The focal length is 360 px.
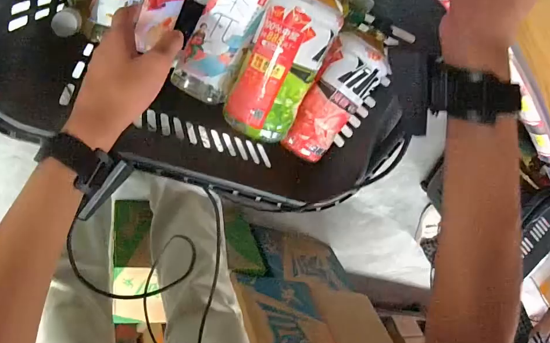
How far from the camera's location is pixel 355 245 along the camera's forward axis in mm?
1253

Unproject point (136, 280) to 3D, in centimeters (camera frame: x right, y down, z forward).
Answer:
(-30.3, 23.5, 71.8)

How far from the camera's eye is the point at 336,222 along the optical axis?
3.830 ft

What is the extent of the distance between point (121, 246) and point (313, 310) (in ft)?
1.619

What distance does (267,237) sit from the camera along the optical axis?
3.266 feet

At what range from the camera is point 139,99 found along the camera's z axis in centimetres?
28.0

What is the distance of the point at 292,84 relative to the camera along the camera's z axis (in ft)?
1.277

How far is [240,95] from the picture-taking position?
1.314 ft

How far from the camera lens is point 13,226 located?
0.202m

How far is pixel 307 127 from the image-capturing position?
0.461 m

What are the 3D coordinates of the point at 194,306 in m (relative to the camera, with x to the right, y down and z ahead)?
(-0.125, 0.212, 0.522)

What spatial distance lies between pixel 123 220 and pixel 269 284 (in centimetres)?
38.0

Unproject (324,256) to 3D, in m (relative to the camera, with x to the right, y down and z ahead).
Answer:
(0.165, 0.272, 1.138)

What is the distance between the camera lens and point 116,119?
0.264m
